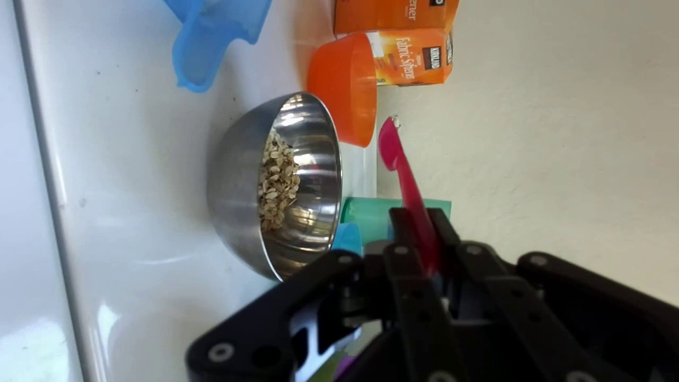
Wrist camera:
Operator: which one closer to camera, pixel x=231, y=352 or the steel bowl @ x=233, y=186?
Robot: Pixel x=231, y=352
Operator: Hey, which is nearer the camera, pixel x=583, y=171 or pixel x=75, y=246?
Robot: Pixel x=75, y=246
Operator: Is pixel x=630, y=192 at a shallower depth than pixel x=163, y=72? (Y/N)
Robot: N
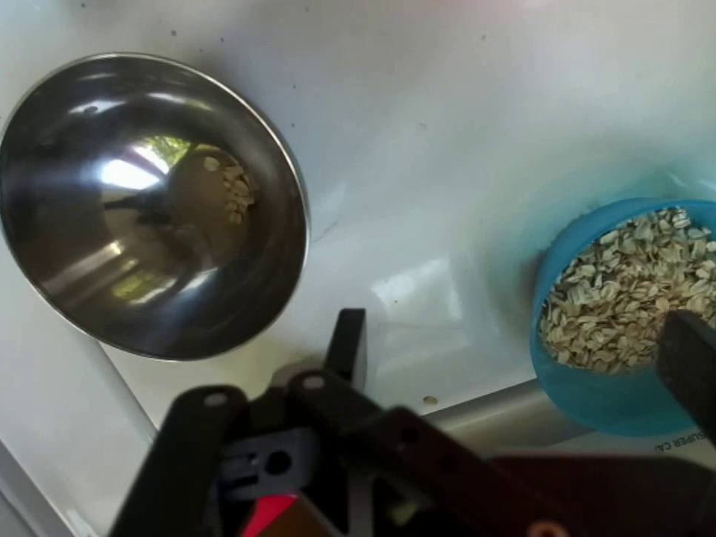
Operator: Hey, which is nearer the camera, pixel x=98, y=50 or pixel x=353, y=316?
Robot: Pixel x=353, y=316
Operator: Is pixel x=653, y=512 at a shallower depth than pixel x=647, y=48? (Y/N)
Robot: Y
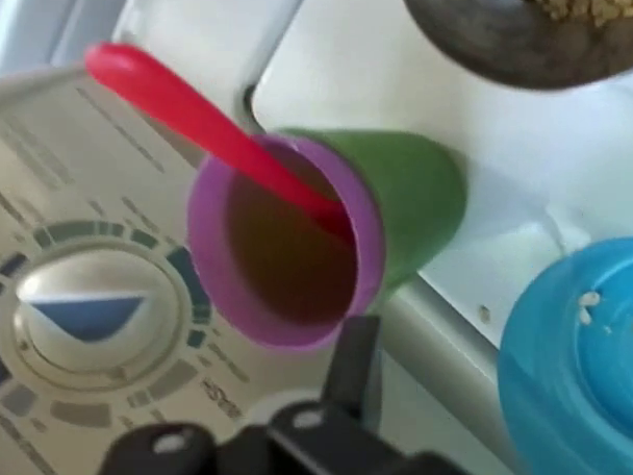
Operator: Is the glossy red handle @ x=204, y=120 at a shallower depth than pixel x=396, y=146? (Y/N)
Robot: Y
